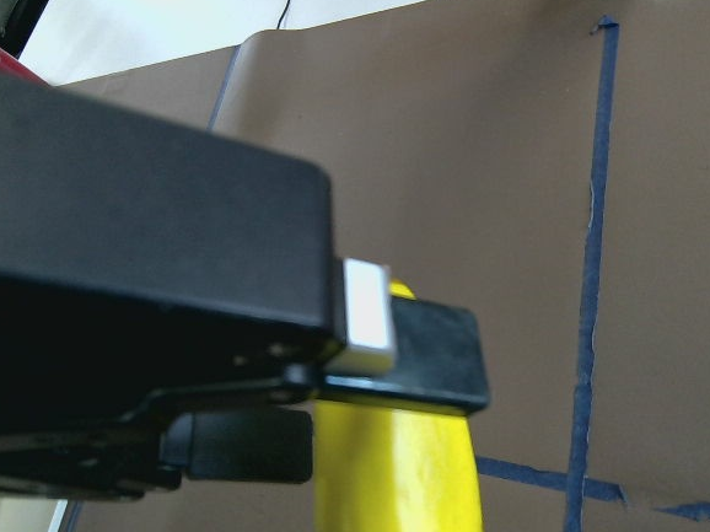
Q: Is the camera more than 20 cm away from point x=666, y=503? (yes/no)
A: yes
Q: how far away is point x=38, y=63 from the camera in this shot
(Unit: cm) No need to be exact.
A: 113
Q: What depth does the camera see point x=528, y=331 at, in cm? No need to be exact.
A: 37
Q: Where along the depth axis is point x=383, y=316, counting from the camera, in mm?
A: 86
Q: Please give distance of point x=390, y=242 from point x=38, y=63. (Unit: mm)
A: 1026
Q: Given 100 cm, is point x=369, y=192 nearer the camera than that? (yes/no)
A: yes
